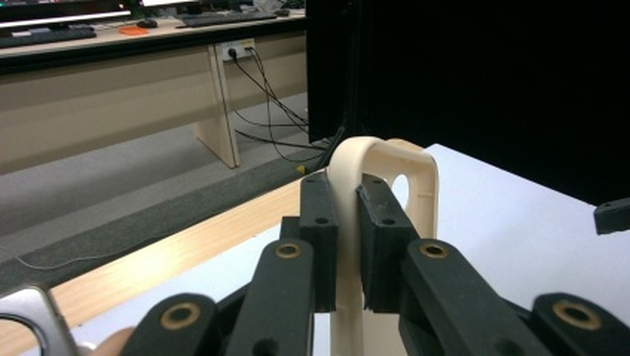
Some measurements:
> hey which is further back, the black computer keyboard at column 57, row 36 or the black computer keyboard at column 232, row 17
black computer keyboard at column 232, row 17
